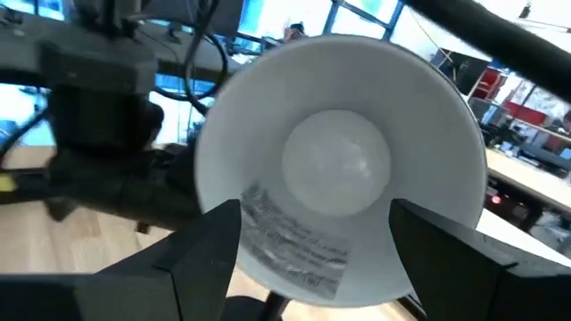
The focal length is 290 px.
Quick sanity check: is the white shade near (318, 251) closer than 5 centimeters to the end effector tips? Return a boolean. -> false
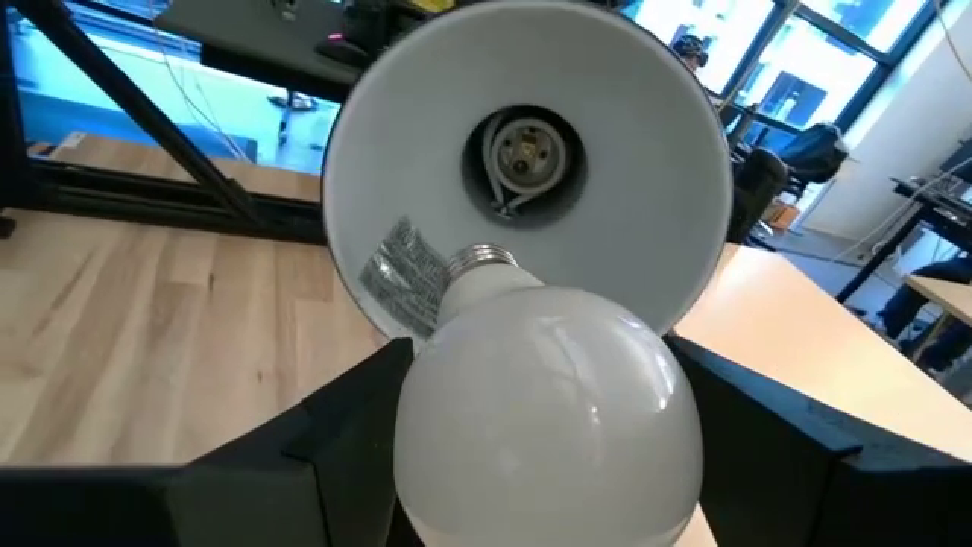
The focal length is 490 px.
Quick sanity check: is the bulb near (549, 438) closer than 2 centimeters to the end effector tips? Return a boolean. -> false
